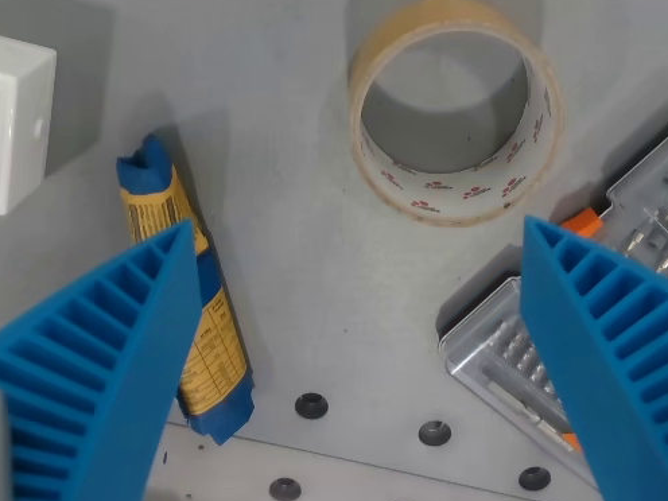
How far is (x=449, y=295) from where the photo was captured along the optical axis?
0.404 m

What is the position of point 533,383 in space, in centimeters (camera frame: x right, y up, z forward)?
(9.8, -6.5, 40.0)

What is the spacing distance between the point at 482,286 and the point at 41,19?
23.4 cm

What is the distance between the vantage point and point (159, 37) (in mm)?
350

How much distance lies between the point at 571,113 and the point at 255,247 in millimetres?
160

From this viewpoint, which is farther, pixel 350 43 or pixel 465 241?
pixel 465 241

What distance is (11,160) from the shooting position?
1.088ft

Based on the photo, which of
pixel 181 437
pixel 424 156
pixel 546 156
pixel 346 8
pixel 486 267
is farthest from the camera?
pixel 181 437

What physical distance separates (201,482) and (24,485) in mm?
382

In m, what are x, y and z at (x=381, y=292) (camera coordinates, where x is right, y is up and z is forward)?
(0.024, -0.021, 0.405)

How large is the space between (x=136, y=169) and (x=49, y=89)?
0.178 feet

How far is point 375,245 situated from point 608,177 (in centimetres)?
11.3

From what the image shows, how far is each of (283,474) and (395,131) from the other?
20.8 cm

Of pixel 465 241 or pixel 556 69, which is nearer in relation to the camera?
pixel 556 69

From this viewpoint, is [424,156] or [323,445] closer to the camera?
[424,156]

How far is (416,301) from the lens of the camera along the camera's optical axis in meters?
0.406

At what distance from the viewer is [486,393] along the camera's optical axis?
40.7 centimetres

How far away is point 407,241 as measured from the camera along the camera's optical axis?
39.1 cm

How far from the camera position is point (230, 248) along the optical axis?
0.395 m

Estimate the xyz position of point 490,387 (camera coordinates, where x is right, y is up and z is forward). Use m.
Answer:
(0.078, -0.068, 0.404)

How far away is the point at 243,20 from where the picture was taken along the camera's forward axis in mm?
346

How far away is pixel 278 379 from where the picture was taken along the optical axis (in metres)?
0.428

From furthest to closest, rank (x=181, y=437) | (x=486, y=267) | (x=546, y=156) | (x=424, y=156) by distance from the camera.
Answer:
(x=181, y=437) → (x=486, y=267) → (x=424, y=156) → (x=546, y=156)
